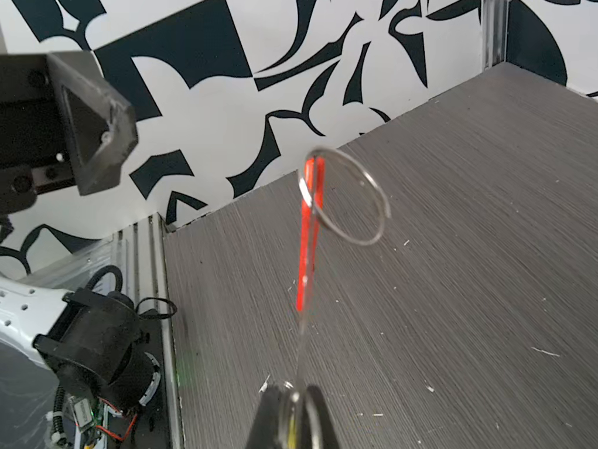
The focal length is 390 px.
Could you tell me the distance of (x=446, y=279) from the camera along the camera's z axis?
485mm

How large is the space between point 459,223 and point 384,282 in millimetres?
129

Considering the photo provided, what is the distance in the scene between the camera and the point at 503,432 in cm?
37.6

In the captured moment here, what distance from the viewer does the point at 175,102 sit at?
63.2cm

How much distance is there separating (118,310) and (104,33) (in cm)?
37.0

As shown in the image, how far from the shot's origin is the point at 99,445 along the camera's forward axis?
1.542 ft

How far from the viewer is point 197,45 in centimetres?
59.1

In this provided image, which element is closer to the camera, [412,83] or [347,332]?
[347,332]

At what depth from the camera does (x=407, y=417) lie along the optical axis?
40.5cm

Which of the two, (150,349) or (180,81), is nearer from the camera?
(150,349)

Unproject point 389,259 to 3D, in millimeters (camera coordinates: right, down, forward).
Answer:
(117, 40, 525)

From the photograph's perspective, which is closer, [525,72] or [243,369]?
[243,369]

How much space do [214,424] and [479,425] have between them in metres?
0.270

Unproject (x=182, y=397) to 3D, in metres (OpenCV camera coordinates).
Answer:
(-0.138, 0.188, 0.485)

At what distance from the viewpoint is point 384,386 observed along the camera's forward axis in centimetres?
42.8

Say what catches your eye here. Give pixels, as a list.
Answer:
- keyring [307, 191]
- small silver ring [354, 202]

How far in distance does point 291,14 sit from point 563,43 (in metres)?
0.459

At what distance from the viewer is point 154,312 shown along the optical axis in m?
0.562
